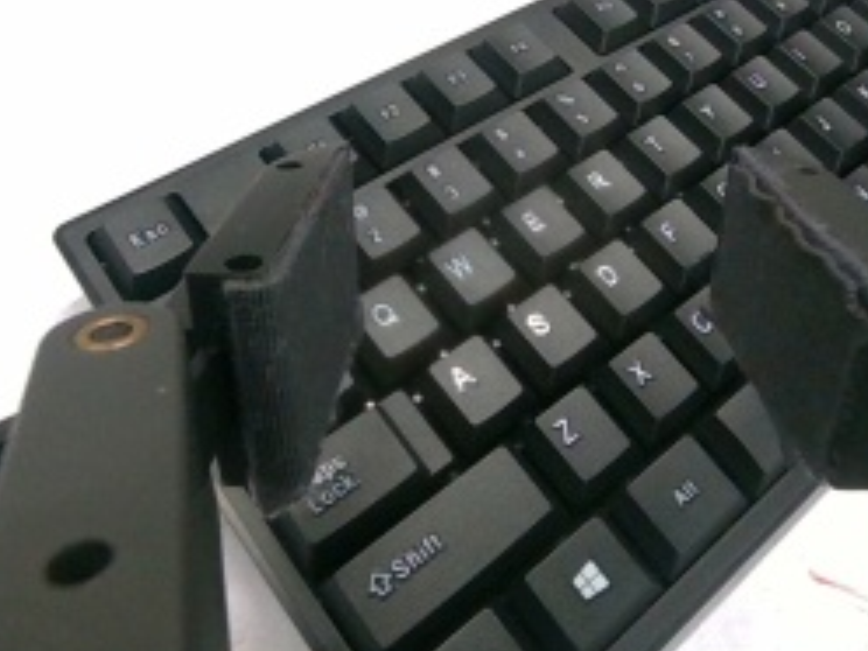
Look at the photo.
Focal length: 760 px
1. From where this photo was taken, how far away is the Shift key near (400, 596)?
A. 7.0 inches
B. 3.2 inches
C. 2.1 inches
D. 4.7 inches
D
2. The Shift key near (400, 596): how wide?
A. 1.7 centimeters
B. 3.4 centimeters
A
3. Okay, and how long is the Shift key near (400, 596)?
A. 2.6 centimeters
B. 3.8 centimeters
B
